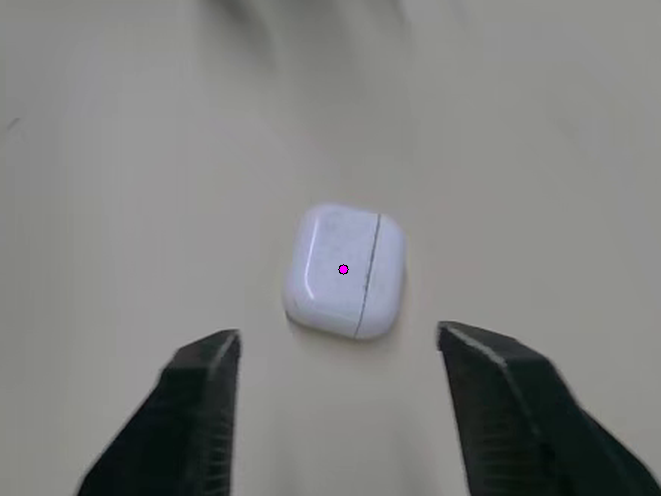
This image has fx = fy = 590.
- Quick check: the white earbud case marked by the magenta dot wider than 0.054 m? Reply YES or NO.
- NO
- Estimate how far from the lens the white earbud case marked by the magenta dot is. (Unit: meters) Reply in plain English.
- Measured from the camera, the white earbud case marked by the magenta dot is 0.208 m away.
